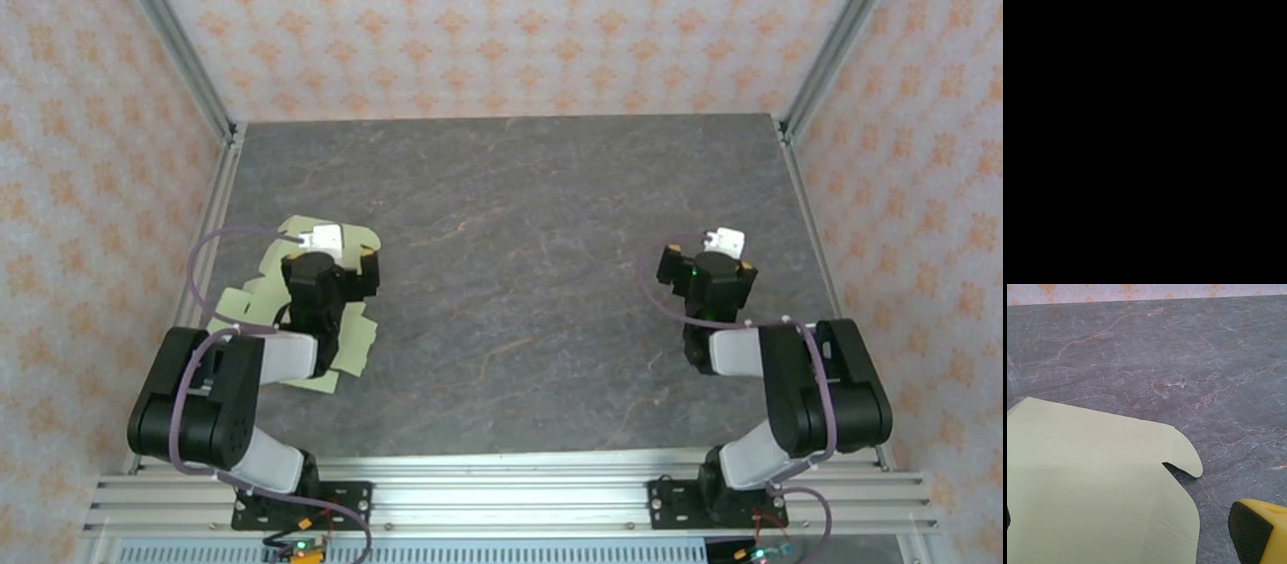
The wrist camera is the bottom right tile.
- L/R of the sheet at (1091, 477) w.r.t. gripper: Left.
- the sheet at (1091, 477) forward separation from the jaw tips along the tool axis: 78 millimetres.
